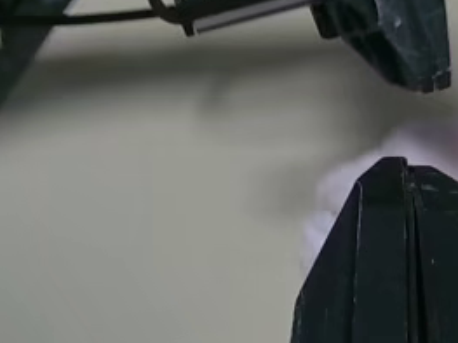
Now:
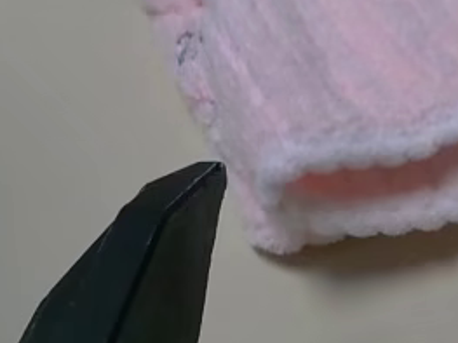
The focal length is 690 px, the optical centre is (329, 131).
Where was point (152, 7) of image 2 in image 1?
hidden
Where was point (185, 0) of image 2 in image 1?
hidden
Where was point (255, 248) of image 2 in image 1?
out of view
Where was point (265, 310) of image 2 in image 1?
out of view
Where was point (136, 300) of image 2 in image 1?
on the gripper
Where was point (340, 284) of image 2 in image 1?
out of view
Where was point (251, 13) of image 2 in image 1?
out of view
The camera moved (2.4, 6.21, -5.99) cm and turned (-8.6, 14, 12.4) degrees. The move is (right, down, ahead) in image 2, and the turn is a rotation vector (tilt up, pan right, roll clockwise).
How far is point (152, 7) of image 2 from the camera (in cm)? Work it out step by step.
Same point in image 1: hidden, so can't triangulate
Depth ≈ 26.4 cm
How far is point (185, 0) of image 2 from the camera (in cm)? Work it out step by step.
Same point in image 1: hidden, so can't triangulate
Depth ≈ 25.6 cm
